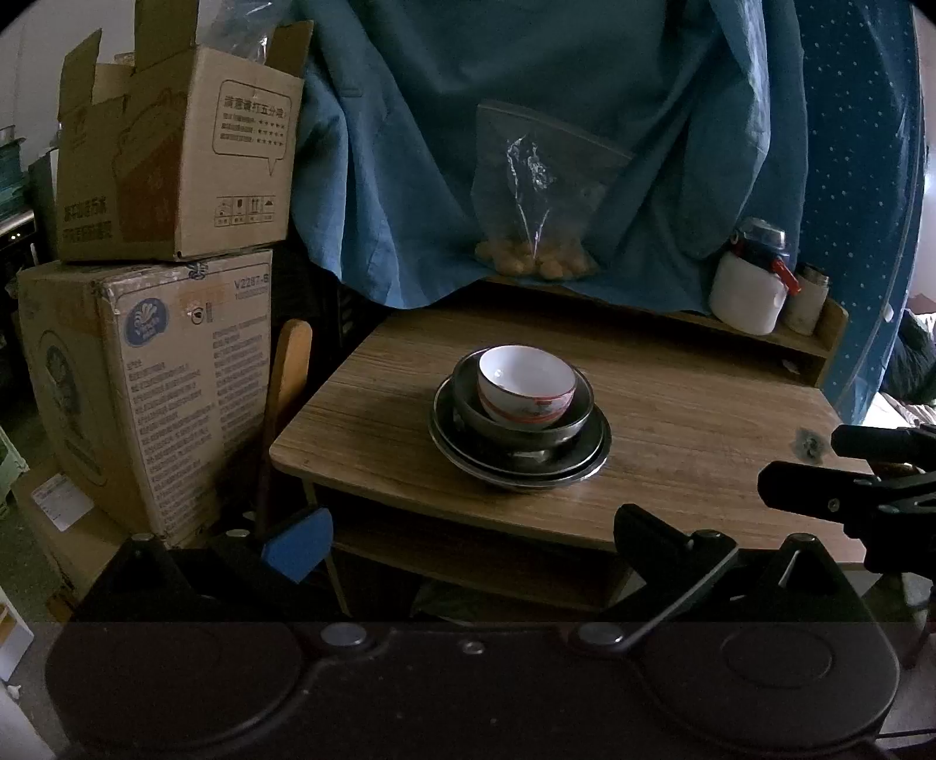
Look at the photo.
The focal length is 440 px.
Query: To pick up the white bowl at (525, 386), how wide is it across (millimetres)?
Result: That'd be about 81 millimetres.
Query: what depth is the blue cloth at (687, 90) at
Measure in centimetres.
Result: It's about 42.3 centimetres away.
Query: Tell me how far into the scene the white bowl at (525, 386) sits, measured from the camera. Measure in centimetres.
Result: Somewhere near 35.7 centimetres.
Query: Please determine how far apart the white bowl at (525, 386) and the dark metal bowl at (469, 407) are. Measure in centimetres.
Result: ~4.9 centimetres
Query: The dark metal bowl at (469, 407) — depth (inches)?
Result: It's 13.7 inches away.
